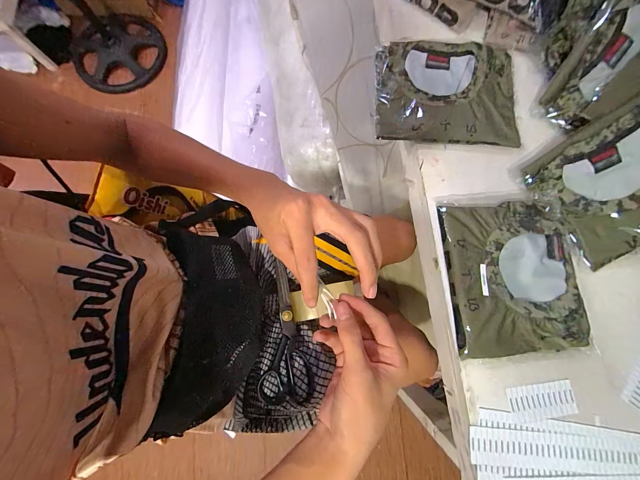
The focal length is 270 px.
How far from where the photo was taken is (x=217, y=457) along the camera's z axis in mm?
1131

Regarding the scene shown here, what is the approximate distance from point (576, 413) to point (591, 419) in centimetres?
2.1

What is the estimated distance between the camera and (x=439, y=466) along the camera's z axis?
3.636 feet

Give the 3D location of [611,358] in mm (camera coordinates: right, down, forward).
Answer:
(417, 169, 385)

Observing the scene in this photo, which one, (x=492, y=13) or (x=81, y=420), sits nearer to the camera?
(x=81, y=420)

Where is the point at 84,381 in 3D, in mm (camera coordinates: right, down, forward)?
(-207, 124, 237)

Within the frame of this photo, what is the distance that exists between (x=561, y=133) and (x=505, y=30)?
208mm

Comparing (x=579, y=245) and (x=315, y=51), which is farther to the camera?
(x=315, y=51)

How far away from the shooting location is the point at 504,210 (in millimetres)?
407

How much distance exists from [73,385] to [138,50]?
6.023 ft

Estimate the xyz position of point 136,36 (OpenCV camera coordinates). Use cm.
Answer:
(-100.1, -110.7, 146.7)

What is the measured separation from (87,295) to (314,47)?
3.496 ft

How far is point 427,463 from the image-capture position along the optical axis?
3.718ft

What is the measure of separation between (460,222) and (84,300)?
455 millimetres

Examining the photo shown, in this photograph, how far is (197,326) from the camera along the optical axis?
0.348 m

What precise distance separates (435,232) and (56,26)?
218.3 centimetres

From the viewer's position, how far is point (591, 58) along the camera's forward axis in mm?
402

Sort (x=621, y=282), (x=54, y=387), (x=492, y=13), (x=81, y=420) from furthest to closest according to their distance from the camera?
1. (x=492, y=13)
2. (x=621, y=282)
3. (x=81, y=420)
4. (x=54, y=387)

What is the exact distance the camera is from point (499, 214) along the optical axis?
404 millimetres

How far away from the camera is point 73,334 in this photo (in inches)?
9.11

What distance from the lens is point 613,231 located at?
0.402m

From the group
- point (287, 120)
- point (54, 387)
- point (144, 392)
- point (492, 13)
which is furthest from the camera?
point (287, 120)

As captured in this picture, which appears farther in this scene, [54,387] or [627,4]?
[627,4]
